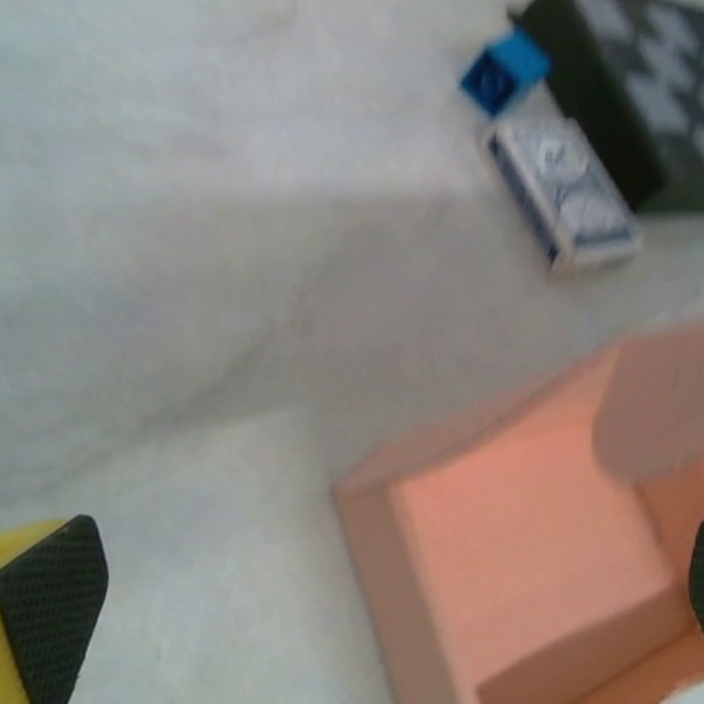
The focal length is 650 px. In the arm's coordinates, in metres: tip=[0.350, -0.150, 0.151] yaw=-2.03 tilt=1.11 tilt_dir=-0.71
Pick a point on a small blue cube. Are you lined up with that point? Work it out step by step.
Small blue cube: pixel (510, 68)
Spot straight below the gripper: (194, 653)
Gap right in the picture ~ 0.118 m
Gap up in the picture ~ 0.296 m
Picture right, in the arm's axes = (cos(yaw), sin(yaw)) = (cos(-2.03), sin(-2.03)) = (-0.443, -0.896)
Picture up, in the arm's axes = (-sin(yaw), cos(yaw)) = (0.896, -0.443)
Move = gap right * picture right + gap up * picture up = 0.118 * (-0.443, -0.896) + 0.296 * (0.896, -0.443) = (0.213, -0.237) m
New position = tip + move = (0.350, -0.150) + (0.213, -0.237) = (0.563, -0.387) m
Length of the move = sqrt(0.213**2 + (-0.237)**2) = 0.319 m
Lined up (within 0.02 m)? 0.319 >= 0.02, so no
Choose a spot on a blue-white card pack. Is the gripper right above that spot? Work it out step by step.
Blue-white card pack: pixel (543, 159)
Spot straight below the gripper: (194, 653)
Gap right in the picture ~ 0.145 m
Gap up in the picture ~ 0.249 m
Picture right, in the arm's axes = (cos(yaw), sin(yaw)) = (cos(-2.03), sin(-2.03)) = (-0.443, -0.896)
Picture up, in the arm's axes = (-sin(yaw), cos(yaw)) = (0.896, -0.443)
Move = gap right * picture right + gap up * picture up = 0.145 * (-0.443, -0.896) + 0.249 * (0.896, -0.443) = (0.159, -0.240) m
New position = tip + move = (0.350, -0.150) + (0.159, -0.240) = (0.509, -0.390) m
Length of the move = sqrt(0.159**2 + (-0.240)**2) = 0.288 m
Lined up (within 0.02 m)? 0.288 >= 0.02, so no
